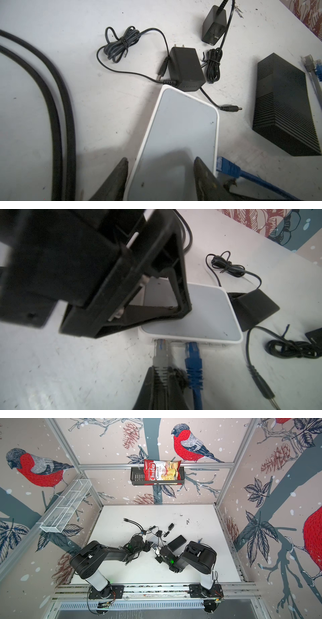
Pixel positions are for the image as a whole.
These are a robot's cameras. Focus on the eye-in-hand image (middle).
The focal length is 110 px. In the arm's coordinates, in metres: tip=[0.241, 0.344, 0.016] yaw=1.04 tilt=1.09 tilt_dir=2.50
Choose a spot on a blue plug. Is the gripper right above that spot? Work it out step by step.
Blue plug: pixel (191, 353)
Spot straight below the gripper: (159, 372)
Error right in the picture ≈ 0.027 m
Error up in the picture ≈ 0.012 m
Picture right, in the arm's axes = (cos(yaw), sin(yaw)) = (cos(1.04), sin(1.04)) = (0.506, 0.862)
Picture up, in the arm's axes = (-sin(yaw), cos(yaw)) = (-0.862, 0.506)
Move = error right × picture right + error up × picture up = 0.027 × (0.506, 0.862) + 0.012 × (-0.862, 0.506) = (0.003, 0.029) m
Target = tip + move = (0.241, 0.344) + (0.003, 0.029) = (0.244, 0.373) m
Length of the move = √(0.003² + 0.029²) = 0.029 m
Lined up (within 0.02 m)? 0.029 ≥ 0.02, so no
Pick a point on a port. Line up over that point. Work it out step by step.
Port: pixel (160, 341)
Spot straight below the gripper: (159, 372)
Error right in the picture ≈ -0.002 m
Error up in the picture ≈ 0.021 m
Picture right, in the arm's axes = (cos(yaw), sin(yaw)) = (cos(1.04), sin(1.04)) = (0.506, 0.862)
Picture up, in the arm's axes = (-sin(yaw), cos(yaw)) = (-0.862, 0.506)
Move = error right × picture right + error up × picture up = -0.002 × (0.506, 0.862) + 0.021 × (-0.862, 0.506) = (-0.019, 0.009) m
Target = tip + move = (0.241, 0.344) + (-0.019, 0.009) = (0.222, 0.353) m
Length of the move = √((-0.019)² + 0.009²) = 0.021 m
Lined up before moving (within 0.02 m)? 0.021 ≥ 0.02, so no
